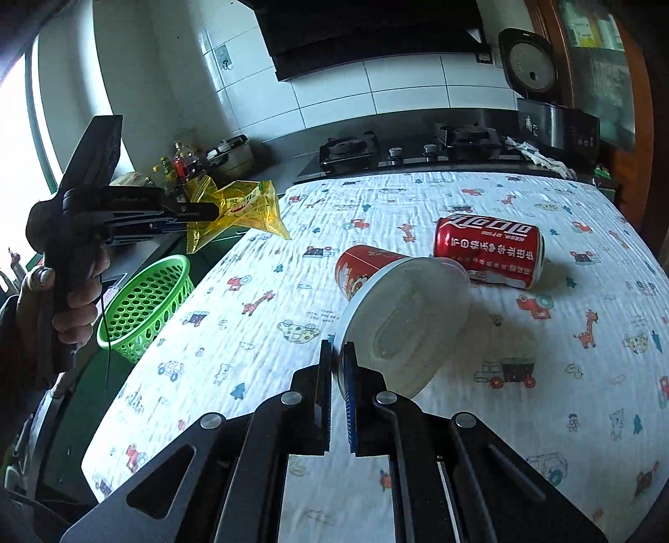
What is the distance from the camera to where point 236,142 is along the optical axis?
915 mm

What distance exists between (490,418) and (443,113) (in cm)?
113.2

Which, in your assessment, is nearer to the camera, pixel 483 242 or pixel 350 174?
pixel 483 242

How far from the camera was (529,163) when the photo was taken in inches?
20.16

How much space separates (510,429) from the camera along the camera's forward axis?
0.132m

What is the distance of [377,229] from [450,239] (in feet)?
0.539

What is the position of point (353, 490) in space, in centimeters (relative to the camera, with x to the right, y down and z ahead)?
(1.4, 14.2, 13.6)

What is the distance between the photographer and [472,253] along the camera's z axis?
0.214 meters

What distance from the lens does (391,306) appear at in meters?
0.137

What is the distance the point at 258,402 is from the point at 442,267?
18.9cm

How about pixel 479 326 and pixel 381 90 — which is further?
pixel 381 90

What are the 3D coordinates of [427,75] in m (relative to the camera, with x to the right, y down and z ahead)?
(0.387, -0.865, 0.752)

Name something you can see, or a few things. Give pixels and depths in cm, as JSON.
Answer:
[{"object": "basket", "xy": [146, 305], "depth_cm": 52.7}, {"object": "wrapper", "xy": [241, 209], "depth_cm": 21.3}, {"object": "red paper cup", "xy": [363, 267], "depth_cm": 20.2}, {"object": "red cola can", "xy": [488, 251], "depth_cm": 20.3}]

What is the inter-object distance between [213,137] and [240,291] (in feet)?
3.866

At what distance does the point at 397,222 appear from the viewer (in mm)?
381

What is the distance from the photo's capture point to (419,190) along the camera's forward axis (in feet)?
1.487

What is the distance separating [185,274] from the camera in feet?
1.381

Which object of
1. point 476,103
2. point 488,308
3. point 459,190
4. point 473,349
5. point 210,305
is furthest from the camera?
point 476,103
